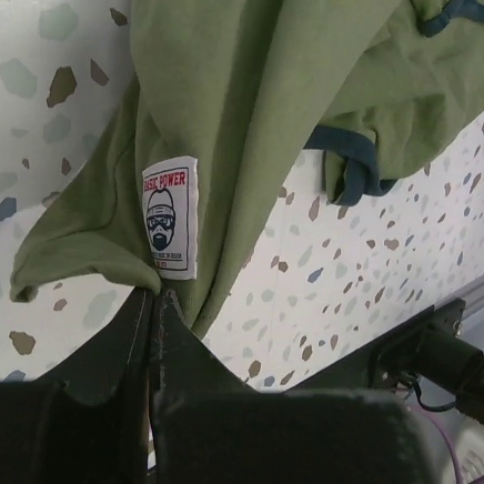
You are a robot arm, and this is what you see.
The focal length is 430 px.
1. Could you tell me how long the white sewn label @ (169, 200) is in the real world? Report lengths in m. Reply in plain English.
Roughly 0.039 m at its longest.
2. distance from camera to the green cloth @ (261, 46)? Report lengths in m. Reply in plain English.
Roughly 0.171 m.
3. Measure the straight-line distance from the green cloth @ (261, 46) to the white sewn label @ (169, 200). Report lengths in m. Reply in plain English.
It's about 0.079 m.
